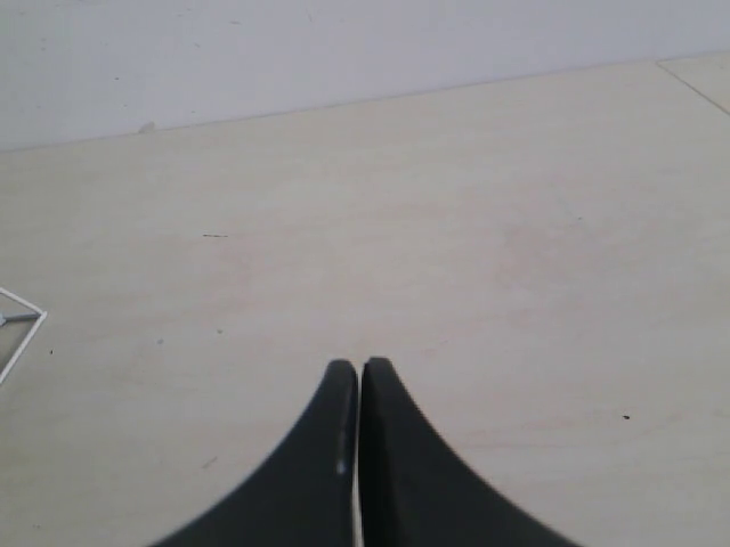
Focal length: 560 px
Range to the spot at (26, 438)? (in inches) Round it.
About 13 inches from the camera.
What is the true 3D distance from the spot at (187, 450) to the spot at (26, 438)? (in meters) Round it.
I'd say 0.10 meters.
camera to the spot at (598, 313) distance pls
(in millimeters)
Close to 348 millimeters.
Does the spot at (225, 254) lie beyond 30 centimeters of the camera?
yes
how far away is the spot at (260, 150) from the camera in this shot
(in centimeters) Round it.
About 60 centimeters.
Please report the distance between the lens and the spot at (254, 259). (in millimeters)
About 439 millimeters.
